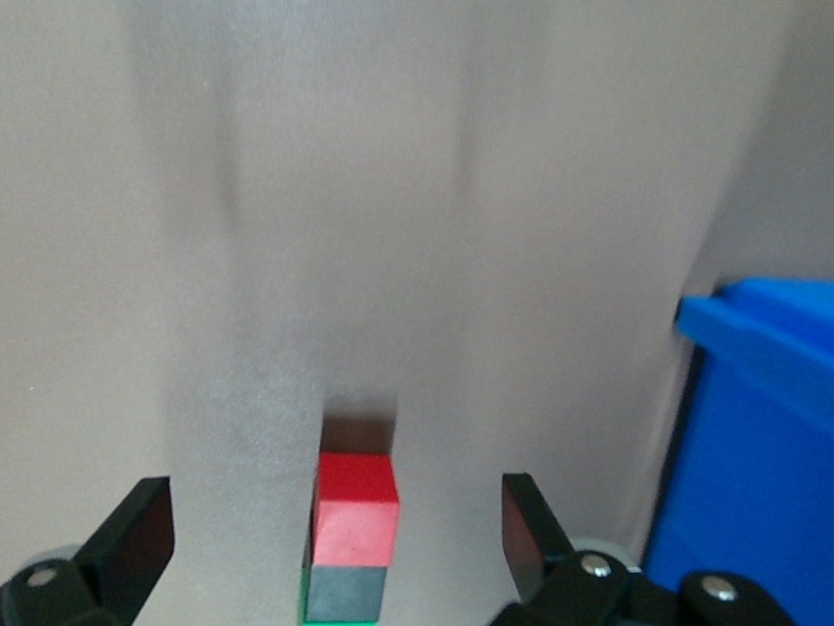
Find the true width of the red cube seen at (356,503). Report lengths in cm. Just the number. -> 3.6
The red cube seen at (356,503) — depth? Report lengths in cm. Just the number. -> 23.7
